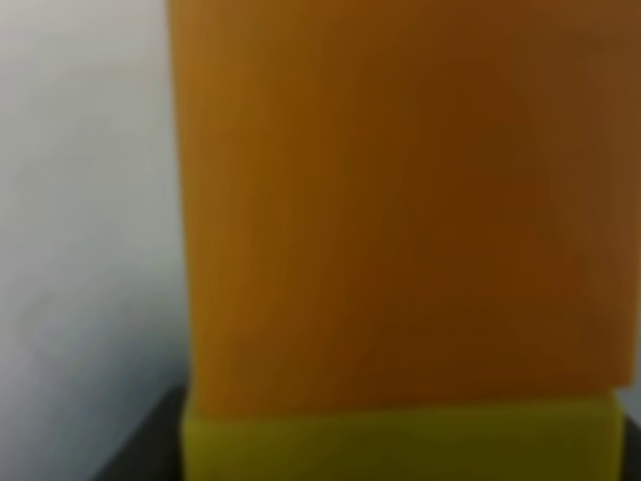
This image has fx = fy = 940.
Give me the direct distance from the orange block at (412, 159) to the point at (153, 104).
4.2 centimeters
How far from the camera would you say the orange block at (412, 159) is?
9.2 centimeters
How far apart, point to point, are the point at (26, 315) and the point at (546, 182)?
7.2 centimeters
